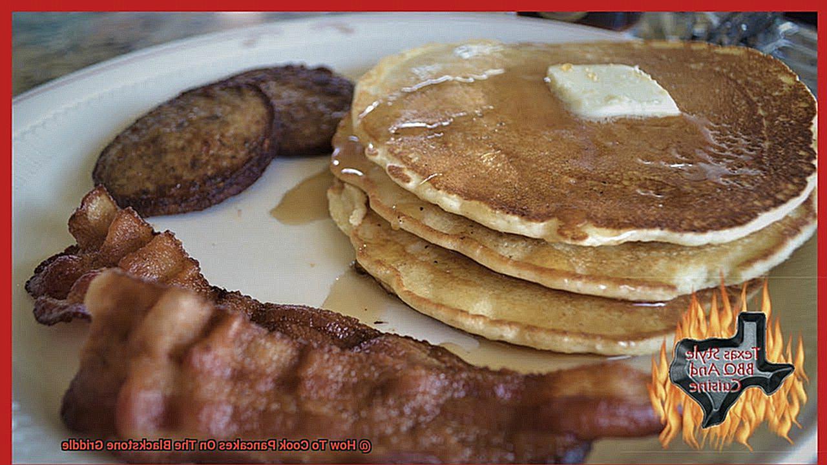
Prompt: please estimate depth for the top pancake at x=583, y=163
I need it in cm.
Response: 26.1 centimeters.

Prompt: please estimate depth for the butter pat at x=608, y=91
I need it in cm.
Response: 28.5 centimeters.

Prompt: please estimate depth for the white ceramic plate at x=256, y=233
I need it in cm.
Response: 28.5 centimeters.

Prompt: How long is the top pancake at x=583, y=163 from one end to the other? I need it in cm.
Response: 12.2 centimeters.

